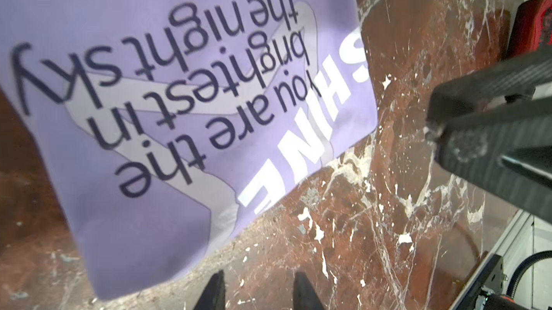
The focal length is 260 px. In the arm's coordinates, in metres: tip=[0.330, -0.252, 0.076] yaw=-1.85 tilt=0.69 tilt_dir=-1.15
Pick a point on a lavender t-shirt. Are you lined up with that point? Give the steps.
Lavender t-shirt: at (163, 34)
Going straight down, the gripper lands at: (220, 254)
Gap right in the picture ≈ -0.022 m
Gap up in the picture ≈ 0.092 m
Picture right, in the arm's axes = (cos(yaw), sin(yaw)) = (cos(-1.85), sin(-1.85)) = (-0.276, -0.961)
Picture up, in the arm's axes = (-sin(yaw), cos(yaw)) = (0.961, -0.276)
Move = gap right · picture right + gap up · picture up = -0.022 · (-0.276, -0.961) + 0.092 · (0.961, -0.276) = (0.094, -0.004) m
New position = tip + move = (0.330, -0.252) + (0.094, -0.004) = (0.424, -0.256) m
Length of the move = √(0.094² + (-0.004)²) = 0.094 m
Lined up (within 0.02 m)? 0.094 ≥ 0.02, so no
